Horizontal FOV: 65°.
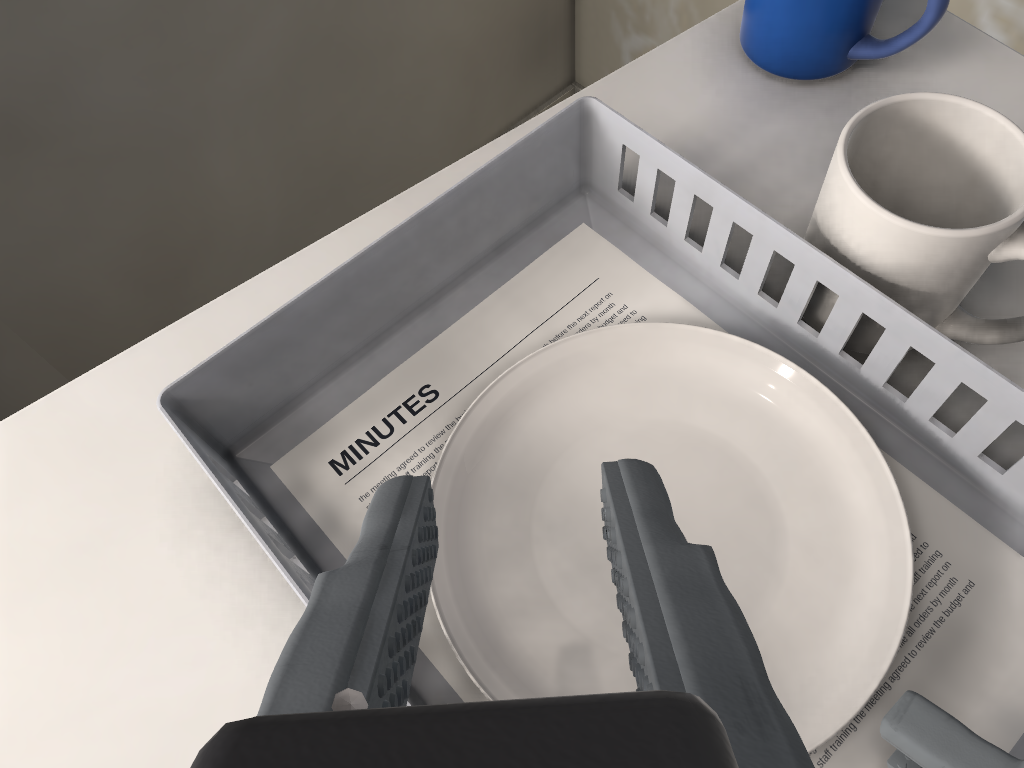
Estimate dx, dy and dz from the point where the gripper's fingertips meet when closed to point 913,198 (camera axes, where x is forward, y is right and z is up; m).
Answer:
(0.223, 0.195, 0.116)

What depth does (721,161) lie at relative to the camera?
460mm

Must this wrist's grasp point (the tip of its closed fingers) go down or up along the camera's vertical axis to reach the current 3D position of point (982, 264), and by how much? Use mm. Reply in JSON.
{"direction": "up", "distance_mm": 75}

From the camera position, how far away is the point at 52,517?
38.0 cm

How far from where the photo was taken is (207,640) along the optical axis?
0.346m

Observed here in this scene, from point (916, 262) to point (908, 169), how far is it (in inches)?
3.08

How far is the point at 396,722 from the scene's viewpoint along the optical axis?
1.84 inches

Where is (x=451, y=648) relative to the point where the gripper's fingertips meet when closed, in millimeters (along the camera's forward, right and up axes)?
(166, -27, -85)

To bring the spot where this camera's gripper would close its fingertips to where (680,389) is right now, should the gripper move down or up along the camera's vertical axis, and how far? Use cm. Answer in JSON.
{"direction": "up", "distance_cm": 2.3}

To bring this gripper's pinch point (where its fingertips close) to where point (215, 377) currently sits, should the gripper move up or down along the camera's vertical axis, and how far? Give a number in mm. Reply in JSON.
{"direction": "up", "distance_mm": 28}

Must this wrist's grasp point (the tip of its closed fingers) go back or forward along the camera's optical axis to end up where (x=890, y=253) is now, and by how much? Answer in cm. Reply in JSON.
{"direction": "forward", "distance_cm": 15.9}

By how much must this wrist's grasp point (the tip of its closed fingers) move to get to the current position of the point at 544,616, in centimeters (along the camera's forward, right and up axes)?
(16.2, 1.2, -7.1)

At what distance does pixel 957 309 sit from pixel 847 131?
4.15 inches

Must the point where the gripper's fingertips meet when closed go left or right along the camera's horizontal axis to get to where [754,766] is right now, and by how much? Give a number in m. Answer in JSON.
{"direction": "right", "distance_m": 0.024}

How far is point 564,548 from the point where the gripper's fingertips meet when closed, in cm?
18.4

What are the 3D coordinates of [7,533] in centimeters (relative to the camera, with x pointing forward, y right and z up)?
(37.8, -23.9, -7.1)

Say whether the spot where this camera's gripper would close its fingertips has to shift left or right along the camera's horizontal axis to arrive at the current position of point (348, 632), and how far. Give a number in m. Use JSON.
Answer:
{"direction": "left", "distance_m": 0.024}

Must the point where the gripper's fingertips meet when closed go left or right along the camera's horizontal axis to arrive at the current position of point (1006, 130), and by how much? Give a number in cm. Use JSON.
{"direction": "right", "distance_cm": 20.5}

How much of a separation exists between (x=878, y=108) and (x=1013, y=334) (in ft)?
0.374

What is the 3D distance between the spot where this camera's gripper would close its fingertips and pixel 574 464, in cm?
19.8
